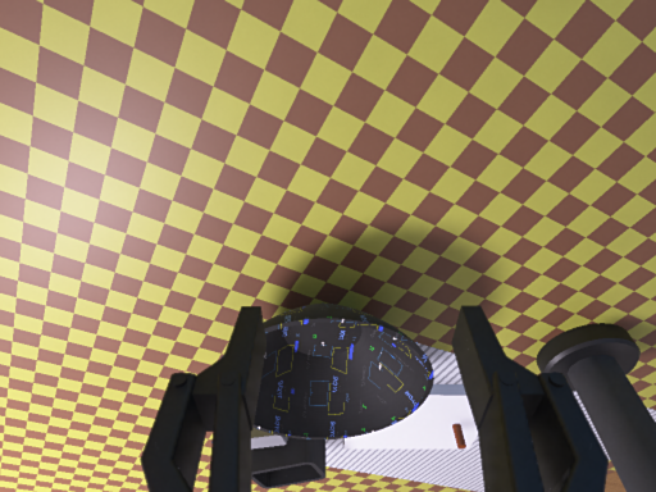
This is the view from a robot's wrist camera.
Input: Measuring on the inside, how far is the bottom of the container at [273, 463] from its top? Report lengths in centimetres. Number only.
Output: 3.9
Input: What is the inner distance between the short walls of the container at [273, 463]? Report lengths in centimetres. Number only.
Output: 7.5
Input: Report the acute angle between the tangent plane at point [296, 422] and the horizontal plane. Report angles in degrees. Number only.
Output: 57
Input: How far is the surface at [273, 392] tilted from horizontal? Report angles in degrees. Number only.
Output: 49
